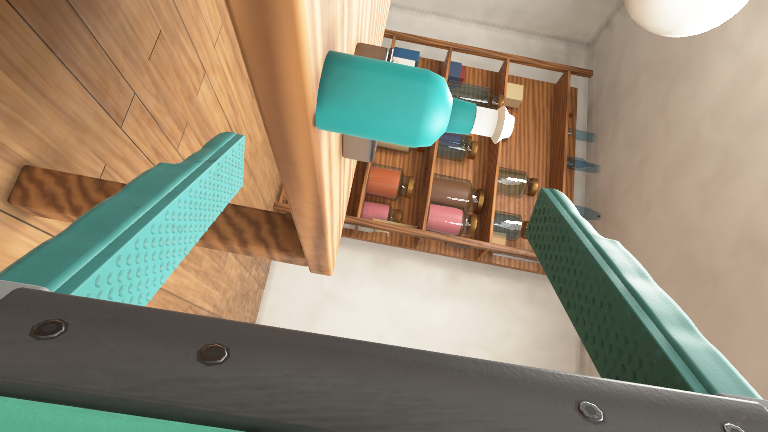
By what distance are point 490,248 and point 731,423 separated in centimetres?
393.9

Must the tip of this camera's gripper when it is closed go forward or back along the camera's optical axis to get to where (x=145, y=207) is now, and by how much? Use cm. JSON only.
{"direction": "back", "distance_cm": 8.1}

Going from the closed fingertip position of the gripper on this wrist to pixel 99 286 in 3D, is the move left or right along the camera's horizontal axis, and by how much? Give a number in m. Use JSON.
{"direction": "left", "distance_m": 0.064}

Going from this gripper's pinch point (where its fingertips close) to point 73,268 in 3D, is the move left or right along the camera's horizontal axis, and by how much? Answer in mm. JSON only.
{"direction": "left", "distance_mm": 68}

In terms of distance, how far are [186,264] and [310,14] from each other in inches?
83.60

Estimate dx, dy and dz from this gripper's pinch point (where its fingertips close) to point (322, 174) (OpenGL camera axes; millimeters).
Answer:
(-81, 40, -393)

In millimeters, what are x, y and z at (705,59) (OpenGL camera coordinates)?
(2220, 1080, -3247)

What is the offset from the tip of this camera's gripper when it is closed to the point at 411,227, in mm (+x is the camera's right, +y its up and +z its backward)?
(239, -114, -3926)

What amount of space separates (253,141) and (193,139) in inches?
36.54

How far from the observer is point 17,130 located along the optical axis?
107.1 centimetres

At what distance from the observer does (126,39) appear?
4.662ft

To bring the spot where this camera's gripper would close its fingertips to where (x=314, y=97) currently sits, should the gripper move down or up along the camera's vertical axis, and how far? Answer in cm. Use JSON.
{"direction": "up", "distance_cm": 9.7}

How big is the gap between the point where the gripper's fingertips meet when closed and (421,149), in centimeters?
423.3

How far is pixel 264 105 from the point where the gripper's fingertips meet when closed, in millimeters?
288

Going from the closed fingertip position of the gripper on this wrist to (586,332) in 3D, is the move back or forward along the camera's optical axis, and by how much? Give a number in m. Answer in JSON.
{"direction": "back", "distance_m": 0.061}

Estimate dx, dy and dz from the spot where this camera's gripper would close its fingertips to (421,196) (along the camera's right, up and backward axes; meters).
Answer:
(0.346, 0.168, -4.170)

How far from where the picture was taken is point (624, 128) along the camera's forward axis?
164.94 inches

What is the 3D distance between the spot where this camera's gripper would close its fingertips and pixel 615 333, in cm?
10.9

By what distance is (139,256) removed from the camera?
11.8 cm

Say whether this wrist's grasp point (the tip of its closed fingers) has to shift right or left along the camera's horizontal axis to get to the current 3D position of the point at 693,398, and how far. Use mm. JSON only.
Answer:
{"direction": "right", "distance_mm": 50}
